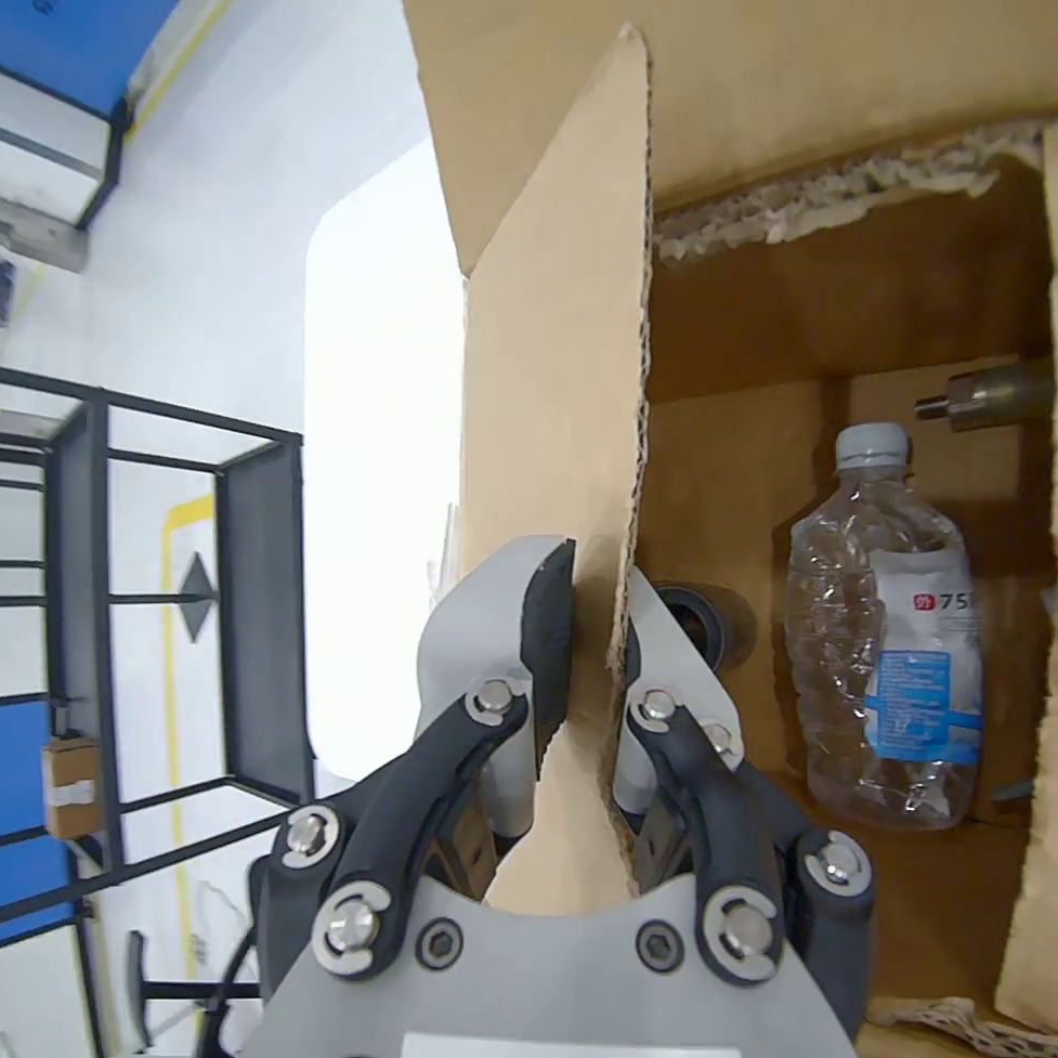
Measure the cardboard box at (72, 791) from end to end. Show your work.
Actual size ~ 16.4 cm
Edge pixels: (70, 738), (75, 838)
Size in pixels = sqrt((75 - 70)**2 + (838 - 738)**2) = 100 px
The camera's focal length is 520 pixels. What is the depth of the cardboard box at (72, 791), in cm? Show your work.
Distance from the camera = focal length * actual size / size in pixels = 520 * 16.4 / 100 = 85.3 cm
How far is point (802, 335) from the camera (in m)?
0.226
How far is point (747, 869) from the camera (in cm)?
6.5
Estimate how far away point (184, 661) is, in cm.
219.4
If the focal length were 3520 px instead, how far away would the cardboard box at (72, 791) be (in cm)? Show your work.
Distance from the camera = focal length * actual size / size in pixels = 3520 * 16.4 / 100 = 577.3 cm
